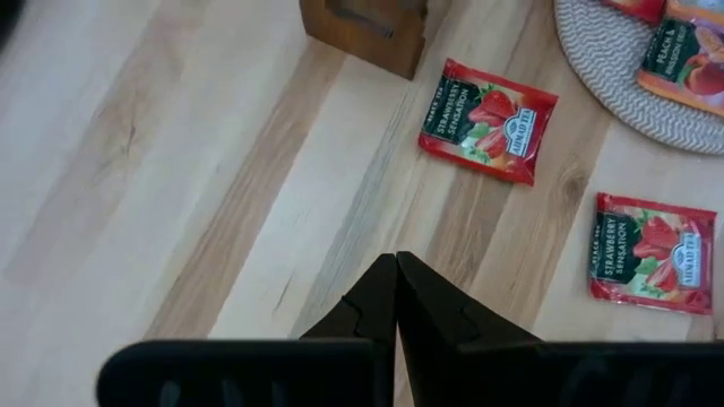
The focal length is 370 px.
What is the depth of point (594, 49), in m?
0.235
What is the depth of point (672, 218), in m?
0.225
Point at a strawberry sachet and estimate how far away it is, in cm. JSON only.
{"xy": [652, 244], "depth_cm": 22.2}
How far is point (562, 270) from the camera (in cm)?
22.3
